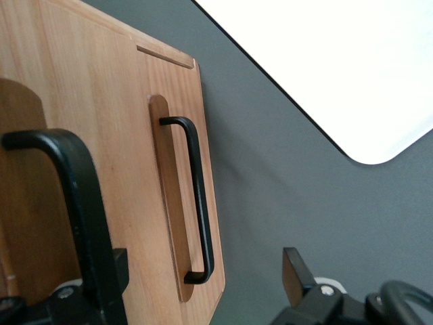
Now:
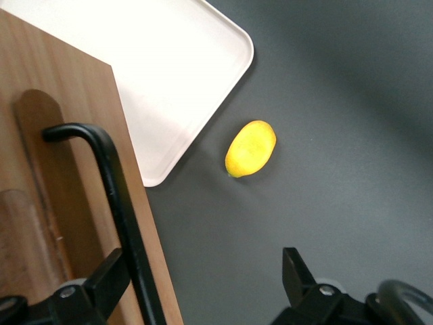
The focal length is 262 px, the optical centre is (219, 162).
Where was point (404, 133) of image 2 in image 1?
out of view
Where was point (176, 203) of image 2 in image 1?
[393, 189]
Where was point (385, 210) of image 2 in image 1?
out of view
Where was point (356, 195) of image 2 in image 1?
out of view
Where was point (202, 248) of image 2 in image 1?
[415, 251]
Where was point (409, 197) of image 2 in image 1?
out of view
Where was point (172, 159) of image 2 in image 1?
[406, 131]
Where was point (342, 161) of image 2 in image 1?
out of view
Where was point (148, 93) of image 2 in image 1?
[396, 37]
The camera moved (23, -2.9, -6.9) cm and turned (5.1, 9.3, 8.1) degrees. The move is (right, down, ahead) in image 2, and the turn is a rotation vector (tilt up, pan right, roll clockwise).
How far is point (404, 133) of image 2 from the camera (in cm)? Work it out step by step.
Match in image 1: out of view, so can't triangulate
Depth ≈ 35.4 cm
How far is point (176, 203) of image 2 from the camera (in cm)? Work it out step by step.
Match in image 1: (393, 189)
Lens distortion: small
Without the rotation = (393, 189) rotated by (-5.1, -9.3, -8.1) degrees = (342, 189)
Parallax in x = 342 - 176 = 166 px
Pixels from centre = 342 - 219 = 123 px
Depth = (focal length * move right - pixels from centre * move ahead) / parallax = (262 * 23 - 123 * (-6.9)) / 166 = (6026 - (-848.7)) / 166 = 6874.7 / 166 = 41.4 cm
